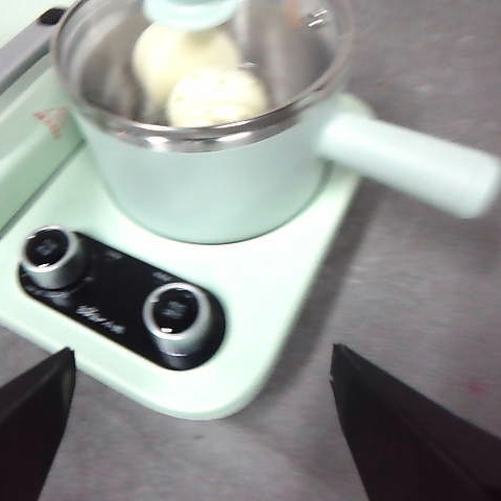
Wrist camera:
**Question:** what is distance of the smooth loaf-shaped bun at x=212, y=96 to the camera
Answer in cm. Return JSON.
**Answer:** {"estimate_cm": 26.2}

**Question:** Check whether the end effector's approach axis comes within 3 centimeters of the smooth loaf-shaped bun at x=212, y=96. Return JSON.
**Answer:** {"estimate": false}

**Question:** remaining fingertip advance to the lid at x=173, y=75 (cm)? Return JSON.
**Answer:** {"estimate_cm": 19.9}

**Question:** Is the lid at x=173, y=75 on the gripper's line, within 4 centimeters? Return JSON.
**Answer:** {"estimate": false}

